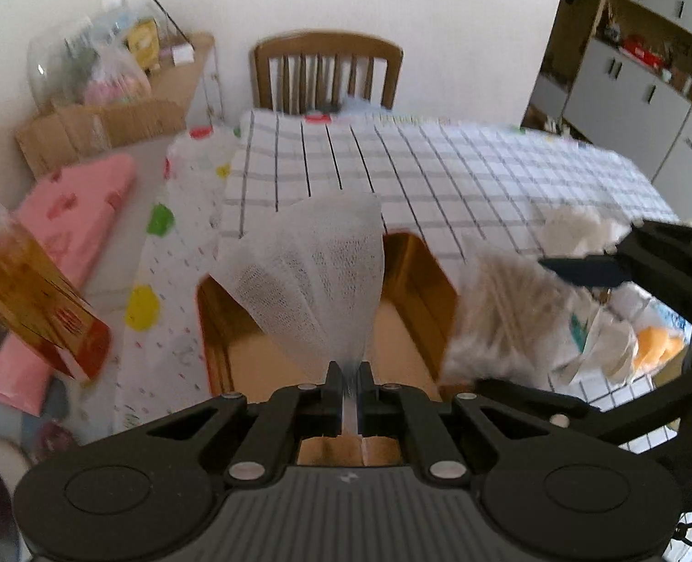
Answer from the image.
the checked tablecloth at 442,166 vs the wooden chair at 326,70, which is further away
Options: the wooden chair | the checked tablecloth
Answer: the wooden chair
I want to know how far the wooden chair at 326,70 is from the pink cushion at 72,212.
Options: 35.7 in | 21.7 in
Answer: 35.7 in
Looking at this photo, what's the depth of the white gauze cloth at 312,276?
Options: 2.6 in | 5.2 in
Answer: 5.2 in
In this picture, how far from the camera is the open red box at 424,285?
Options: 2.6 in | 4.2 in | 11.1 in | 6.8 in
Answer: 11.1 in
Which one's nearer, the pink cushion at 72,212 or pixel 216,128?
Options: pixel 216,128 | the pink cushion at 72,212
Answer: the pink cushion at 72,212
